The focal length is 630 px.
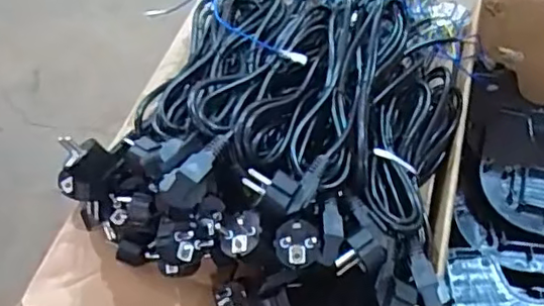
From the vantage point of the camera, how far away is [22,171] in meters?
1.76

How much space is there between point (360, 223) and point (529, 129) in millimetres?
360

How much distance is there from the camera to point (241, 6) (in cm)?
69.4

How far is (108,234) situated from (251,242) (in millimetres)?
206

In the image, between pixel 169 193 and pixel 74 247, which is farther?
pixel 74 247

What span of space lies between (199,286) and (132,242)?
7.6cm

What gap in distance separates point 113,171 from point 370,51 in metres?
0.27

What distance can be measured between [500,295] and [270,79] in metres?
0.33

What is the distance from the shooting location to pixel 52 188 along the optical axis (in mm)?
1723

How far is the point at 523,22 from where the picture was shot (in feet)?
2.68

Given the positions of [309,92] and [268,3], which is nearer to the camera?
[309,92]

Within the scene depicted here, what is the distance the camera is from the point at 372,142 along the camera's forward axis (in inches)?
23.98

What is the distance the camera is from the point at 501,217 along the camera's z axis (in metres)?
0.71

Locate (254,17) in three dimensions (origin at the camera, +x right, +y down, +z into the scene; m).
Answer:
(-0.018, -0.142, 0.662)

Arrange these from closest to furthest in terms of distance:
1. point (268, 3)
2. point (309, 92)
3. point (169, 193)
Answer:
point (169, 193)
point (309, 92)
point (268, 3)

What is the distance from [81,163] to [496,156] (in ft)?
1.55

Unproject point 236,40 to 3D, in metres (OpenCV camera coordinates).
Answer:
(-0.034, -0.109, 0.617)

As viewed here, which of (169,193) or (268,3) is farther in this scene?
(268,3)

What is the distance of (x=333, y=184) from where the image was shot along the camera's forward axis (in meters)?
0.52

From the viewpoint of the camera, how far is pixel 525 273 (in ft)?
2.21

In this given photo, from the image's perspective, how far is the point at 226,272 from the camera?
61.3 centimetres

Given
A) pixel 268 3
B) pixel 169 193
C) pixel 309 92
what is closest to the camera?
pixel 169 193

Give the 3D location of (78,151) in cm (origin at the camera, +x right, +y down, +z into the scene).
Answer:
(-16.7, -0.1, 54.9)
